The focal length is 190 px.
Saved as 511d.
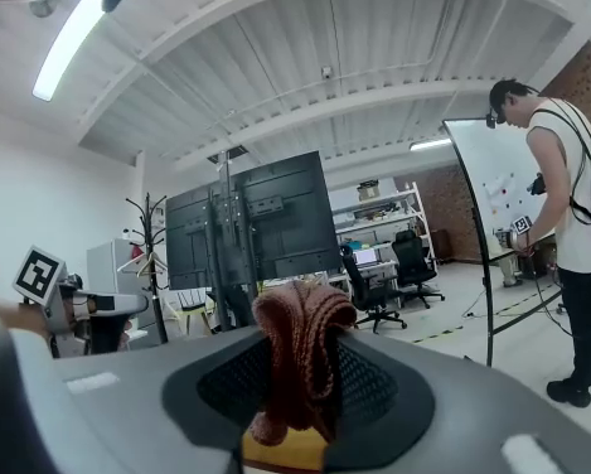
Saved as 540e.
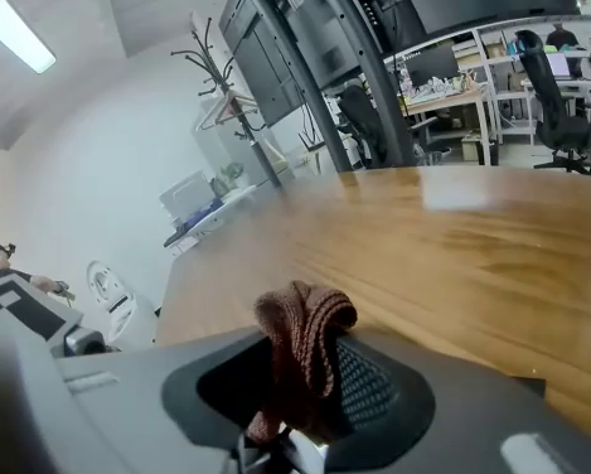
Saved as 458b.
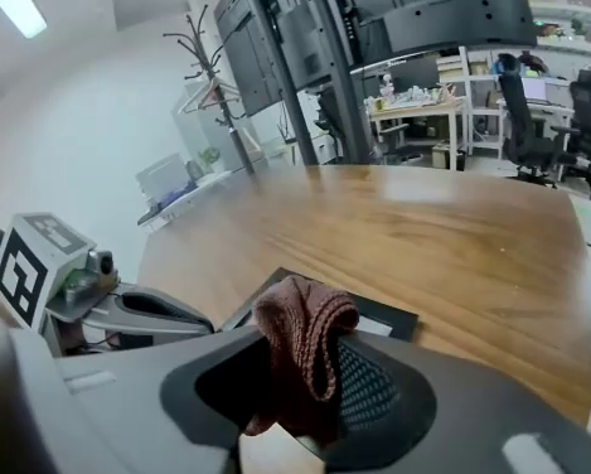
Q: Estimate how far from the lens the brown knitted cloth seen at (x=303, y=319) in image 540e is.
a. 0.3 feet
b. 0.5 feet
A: a. 0.3 feet
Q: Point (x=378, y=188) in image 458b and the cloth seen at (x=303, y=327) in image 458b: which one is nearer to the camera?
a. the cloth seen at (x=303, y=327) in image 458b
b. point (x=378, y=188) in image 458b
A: a. the cloth seen at (x=303, y=327) in image 458b
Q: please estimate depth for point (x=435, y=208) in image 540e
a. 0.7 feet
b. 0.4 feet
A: a. 0.7 feet
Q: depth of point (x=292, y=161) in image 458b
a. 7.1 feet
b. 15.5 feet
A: a. 7.1 feet
